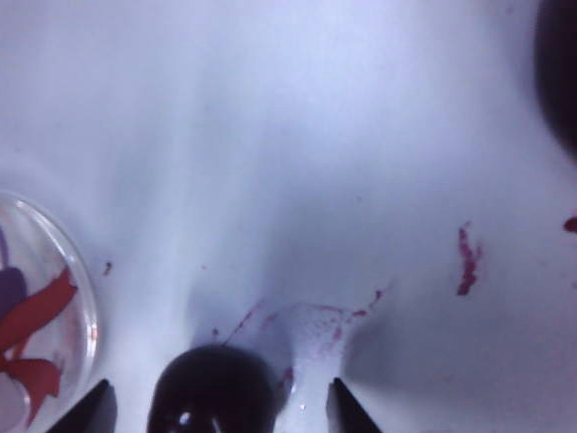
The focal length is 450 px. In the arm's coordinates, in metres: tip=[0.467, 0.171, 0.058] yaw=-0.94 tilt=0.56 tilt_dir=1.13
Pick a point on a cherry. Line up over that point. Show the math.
Cherry: at (211, 404)
Where the gripper would land: (240, 361)
Offset right in the image ≈ -0.004 m
Offset up in the image ≈ -0.007 m
Image right, in the arm's axes = (cos(yaw), sin(yaw)) = (cos(-0.94), sin(-0.94)) = (0.590, -0.808)
Image up, in the arm's axes = (-sin(yaw), cos(yaw)) = (0.808, 0.590)
Move = offset right · image right + offset up · image up = -0.004 · (0.590, -0.808) + (-0.007) · (0.808, 0.590) = (-0.008, -0.001) m
Target = tip + move = (0.467, 0.171) + (-0.008, -0.001) = (0.459, 0.170) m
Length of the move = √((-0.008)² + (-0.001)²) = 0.008 m
Lined up before the move (within 0.02 m)? 0.008 < 0.02, so yes
